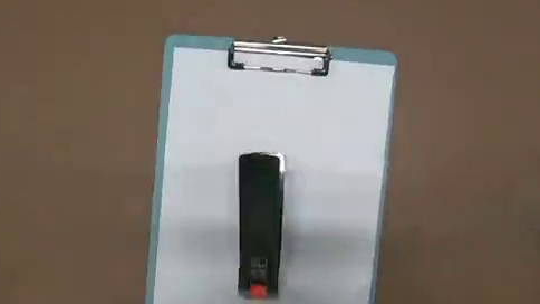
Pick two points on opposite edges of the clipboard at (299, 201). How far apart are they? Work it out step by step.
Real span ≈ 22.1 cm
Edge pixels: (154, 190), (383, 208)
Apparent span = √((383 - 154)² + (208 - 190)²) = 230 px
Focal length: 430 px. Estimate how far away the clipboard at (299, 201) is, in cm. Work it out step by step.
Distance from the camera = focal length × real span / apparent span = 430 × 22.1 / 230 = 41.3 cm
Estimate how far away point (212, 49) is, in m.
0.41
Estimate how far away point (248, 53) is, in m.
0.41
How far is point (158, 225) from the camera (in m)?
0.42
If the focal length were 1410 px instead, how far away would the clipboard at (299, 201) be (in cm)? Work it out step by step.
Distance from the camera = focal length × real span / apparent span = 1410 × 22.1 / 230 = 135.5 cm
